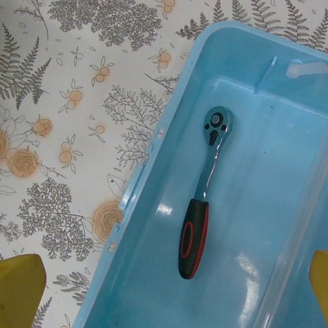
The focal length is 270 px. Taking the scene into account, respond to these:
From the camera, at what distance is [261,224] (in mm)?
231

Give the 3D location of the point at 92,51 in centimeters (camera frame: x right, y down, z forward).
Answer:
(-7.2, -11.3, 27.0)

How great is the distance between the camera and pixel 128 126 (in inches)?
10.08

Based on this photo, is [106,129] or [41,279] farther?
[106,129]

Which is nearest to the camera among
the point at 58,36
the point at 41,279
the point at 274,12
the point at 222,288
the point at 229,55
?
the point at 41,279

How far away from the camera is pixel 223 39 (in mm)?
190

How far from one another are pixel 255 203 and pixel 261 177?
24mm

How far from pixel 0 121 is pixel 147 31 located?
0.17m

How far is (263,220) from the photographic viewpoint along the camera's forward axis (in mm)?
231

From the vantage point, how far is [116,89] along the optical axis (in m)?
0.26

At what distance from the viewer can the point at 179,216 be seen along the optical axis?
9.37 inches

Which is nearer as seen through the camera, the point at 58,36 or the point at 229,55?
the point at 229,55

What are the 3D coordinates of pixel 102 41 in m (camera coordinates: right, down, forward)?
(-0.062, -0.124, 0.270)

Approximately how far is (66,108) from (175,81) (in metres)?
0.11

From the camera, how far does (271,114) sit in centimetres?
24.1

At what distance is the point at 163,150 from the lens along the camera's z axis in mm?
188

